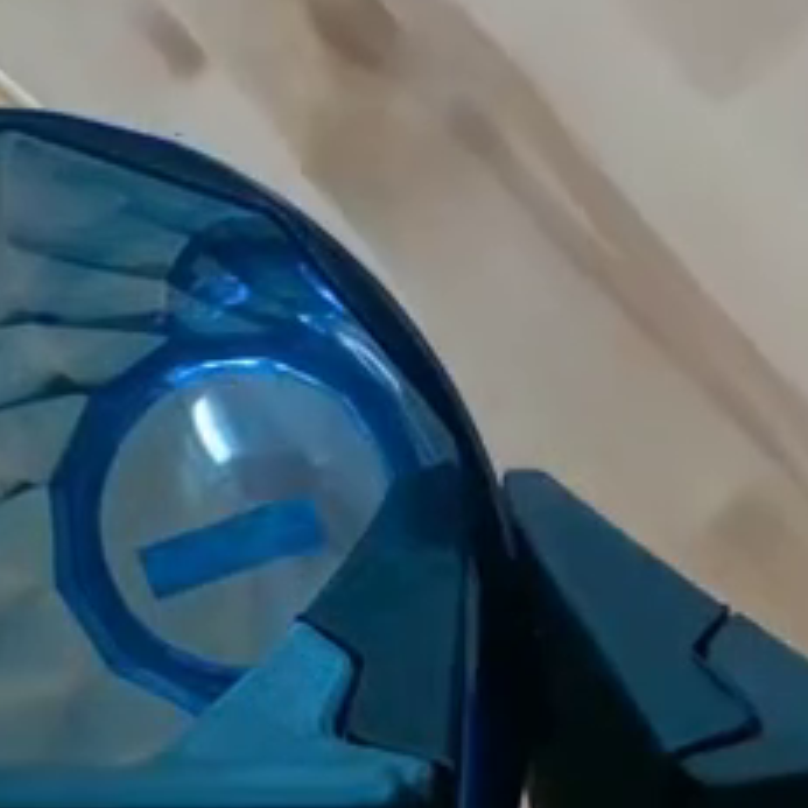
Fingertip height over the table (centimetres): 17
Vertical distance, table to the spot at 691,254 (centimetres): 0
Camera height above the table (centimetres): 28
